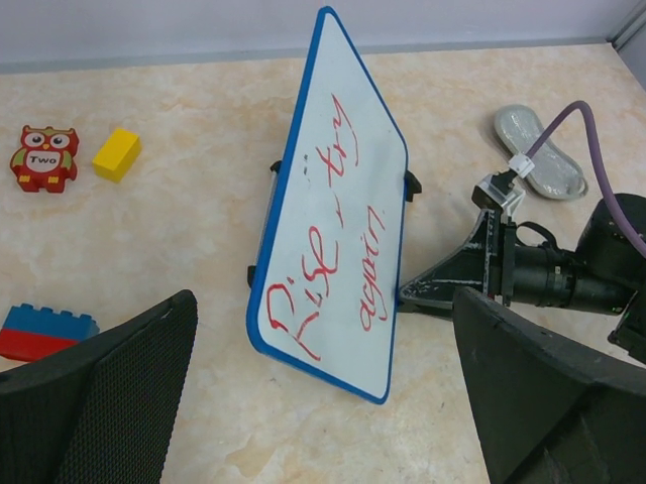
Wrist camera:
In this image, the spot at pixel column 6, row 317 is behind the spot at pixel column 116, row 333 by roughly 278 millimetres.
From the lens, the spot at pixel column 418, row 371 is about 440 millimetres away.
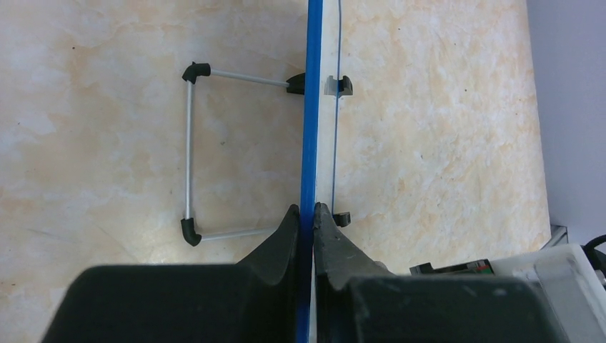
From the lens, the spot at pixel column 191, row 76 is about 275 millimetres away.
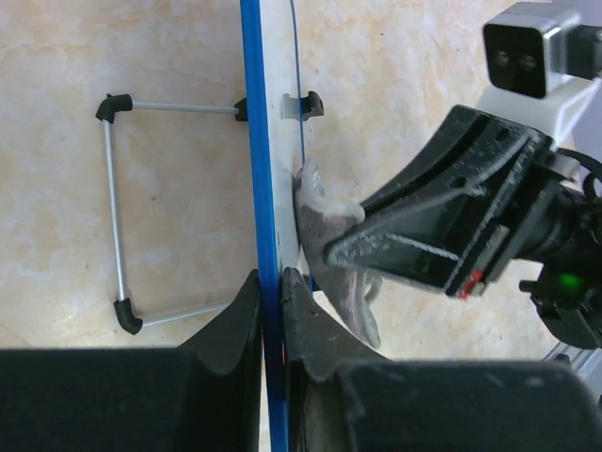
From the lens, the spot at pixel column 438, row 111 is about 465 millimetres away.
